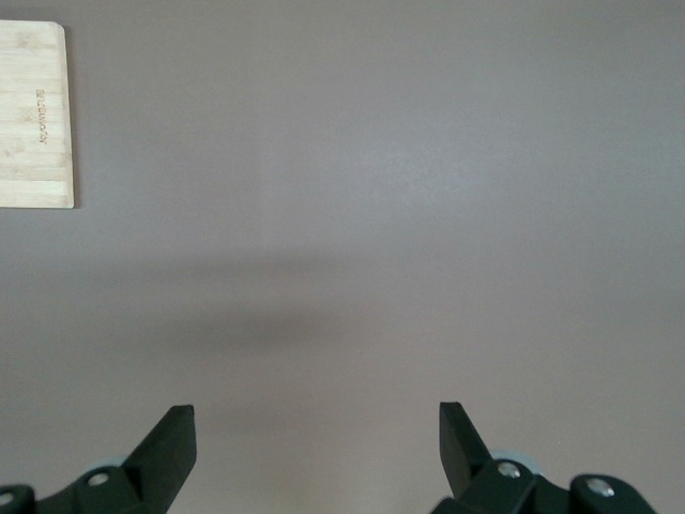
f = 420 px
(1) How far from the camera would you say point column 517, row 84 is, in meters? Number only.
Solution: 0.55
(2) What's the depth to point column 366, row 85, in meters? Number only.
Solution: 0.55
(3) How far are point column 575, row 343 and point column 291, row 458 from each other, in meters? Number only.
Solution: 0.45
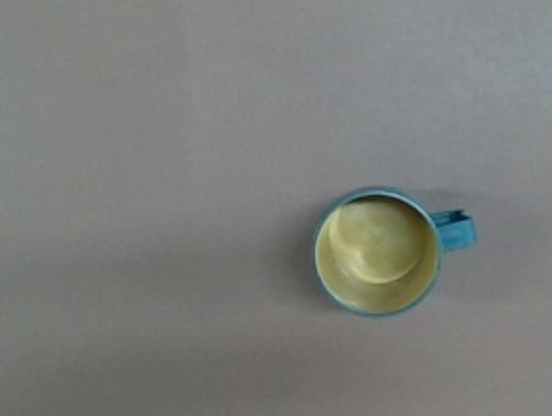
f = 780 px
(4) How far from the camera would you say point column 105, row 73 is, in meters? Number only.
Solution: 0.60
(5) What's the depth to point column 296, row 113, in meters? Number only.
Solution: 0.58
(6) How far are point column 296, row 113 and point column 448, row 274 from each other, in meters? Number only.
Solution: 0.17
